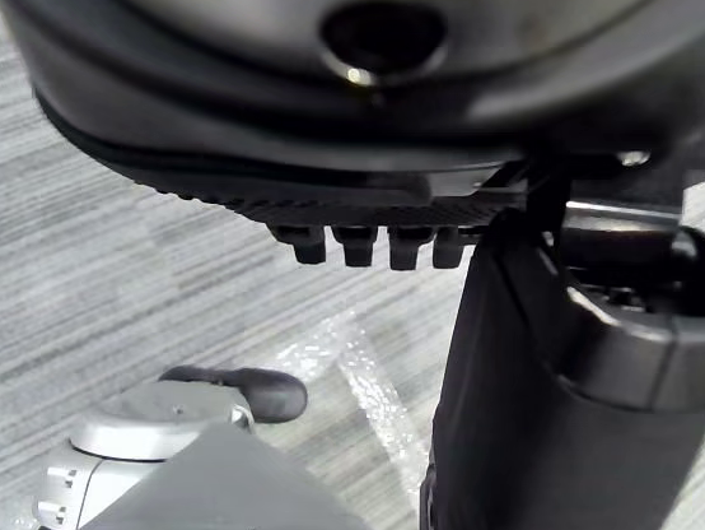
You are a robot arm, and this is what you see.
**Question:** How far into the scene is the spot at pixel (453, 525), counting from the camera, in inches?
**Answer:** ~2.6 inches

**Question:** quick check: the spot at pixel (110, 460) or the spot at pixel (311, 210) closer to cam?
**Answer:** The spot at pixel (311, 210)

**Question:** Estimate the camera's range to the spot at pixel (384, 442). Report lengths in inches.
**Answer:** ~21.4 inches

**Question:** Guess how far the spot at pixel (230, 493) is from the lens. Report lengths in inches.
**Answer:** ~7.3 inches

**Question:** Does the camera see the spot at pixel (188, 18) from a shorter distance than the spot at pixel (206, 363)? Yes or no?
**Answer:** Yes

